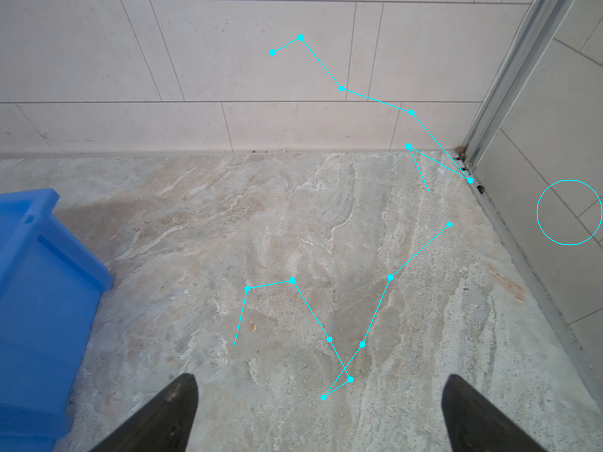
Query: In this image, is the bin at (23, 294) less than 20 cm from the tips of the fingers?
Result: No.
